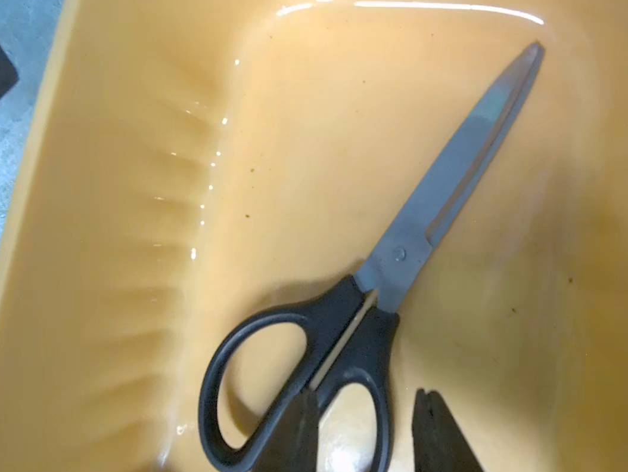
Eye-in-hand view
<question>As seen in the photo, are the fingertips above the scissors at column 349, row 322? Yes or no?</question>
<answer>no</answer>
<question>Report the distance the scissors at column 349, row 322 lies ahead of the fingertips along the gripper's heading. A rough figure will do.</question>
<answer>around 4 centimeters</answer>
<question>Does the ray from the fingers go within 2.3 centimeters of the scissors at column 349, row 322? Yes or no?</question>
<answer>yes</answer>
